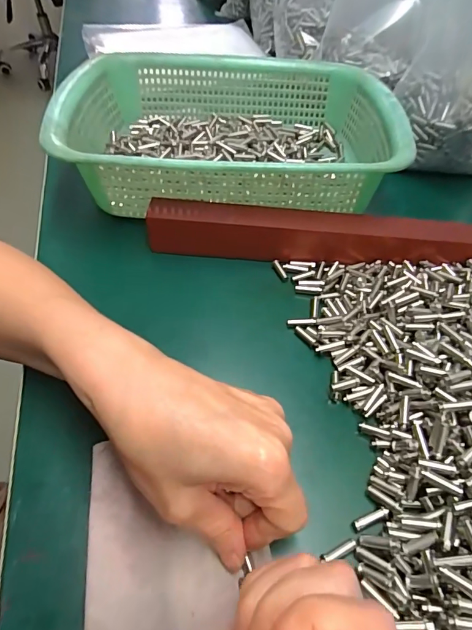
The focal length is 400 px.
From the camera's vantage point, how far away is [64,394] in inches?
10.03

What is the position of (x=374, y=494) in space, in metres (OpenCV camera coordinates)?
(0.079, 0.100, 0.223)

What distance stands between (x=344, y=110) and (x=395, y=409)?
1.156ft

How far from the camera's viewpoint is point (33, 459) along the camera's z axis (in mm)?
239

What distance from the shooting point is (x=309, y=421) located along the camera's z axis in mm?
262

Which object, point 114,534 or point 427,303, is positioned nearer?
point 114,534

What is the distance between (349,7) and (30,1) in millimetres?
2311

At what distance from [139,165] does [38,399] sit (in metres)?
0.173

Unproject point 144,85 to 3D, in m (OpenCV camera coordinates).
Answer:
(-0.099, -0.253, 0.450)

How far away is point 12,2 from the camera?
2.079m

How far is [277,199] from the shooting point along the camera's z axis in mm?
333

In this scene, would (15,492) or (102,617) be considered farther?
(15,492)

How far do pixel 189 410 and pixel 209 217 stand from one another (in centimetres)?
18.7

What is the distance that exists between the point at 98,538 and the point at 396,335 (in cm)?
21.7

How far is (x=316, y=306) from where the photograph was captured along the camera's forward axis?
1.029 ft

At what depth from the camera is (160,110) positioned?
472 mm

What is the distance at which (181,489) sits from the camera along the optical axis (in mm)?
177

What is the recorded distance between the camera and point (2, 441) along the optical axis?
1.682ft

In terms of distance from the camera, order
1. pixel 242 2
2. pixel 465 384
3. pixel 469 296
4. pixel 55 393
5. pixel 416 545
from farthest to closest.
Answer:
pixel 242 2 → pixel 469 296 → pixel 55 393 → pixel 465 384 → pixel 416 545

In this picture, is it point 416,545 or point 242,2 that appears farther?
point 242,2

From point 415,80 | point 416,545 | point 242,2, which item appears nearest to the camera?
point 416,545

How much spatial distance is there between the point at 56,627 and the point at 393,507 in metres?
0.171

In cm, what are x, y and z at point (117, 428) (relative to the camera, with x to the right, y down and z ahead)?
(-4.9, 4.8, 17.9)
